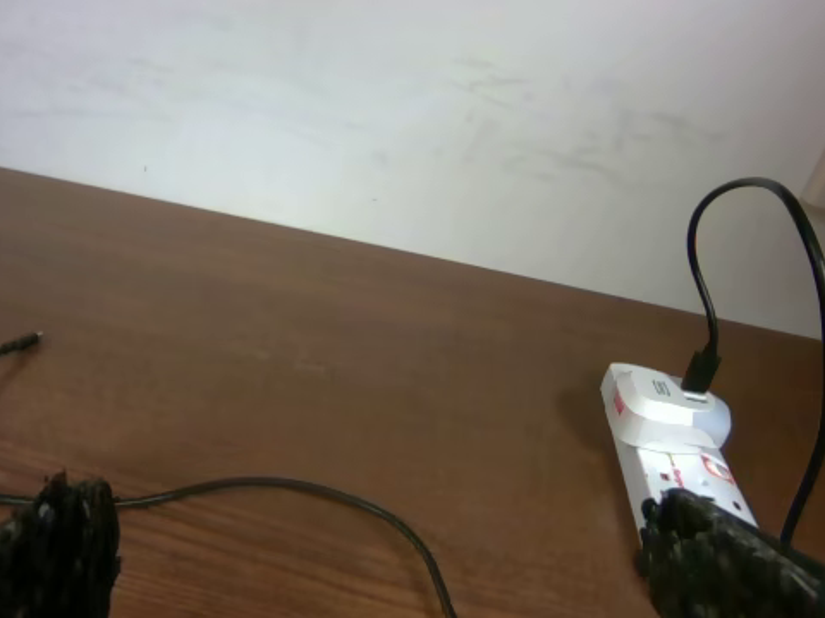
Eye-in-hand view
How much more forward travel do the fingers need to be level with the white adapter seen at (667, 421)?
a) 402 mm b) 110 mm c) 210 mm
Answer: c) 210 mm
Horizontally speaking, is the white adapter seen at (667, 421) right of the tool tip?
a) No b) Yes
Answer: b) Yes
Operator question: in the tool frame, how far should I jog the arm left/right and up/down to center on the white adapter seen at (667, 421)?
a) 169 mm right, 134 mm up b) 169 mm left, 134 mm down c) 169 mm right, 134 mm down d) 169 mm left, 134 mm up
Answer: c) 169 mm right, 134 mm down
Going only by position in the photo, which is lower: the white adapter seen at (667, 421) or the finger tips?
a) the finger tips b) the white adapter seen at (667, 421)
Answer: a) the finger tips
